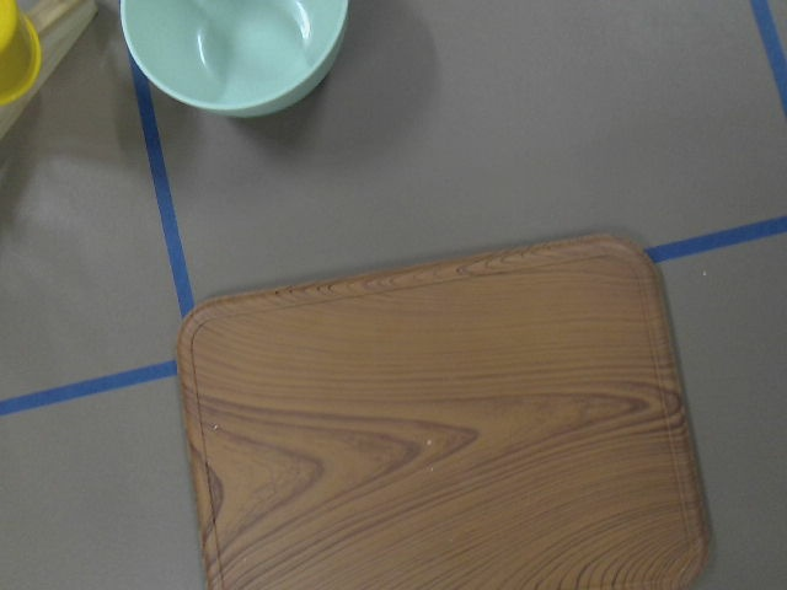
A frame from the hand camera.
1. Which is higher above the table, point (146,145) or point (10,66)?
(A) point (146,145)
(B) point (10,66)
(B) point (10,66)
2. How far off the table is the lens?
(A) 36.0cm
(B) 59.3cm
(A) 36.0cm
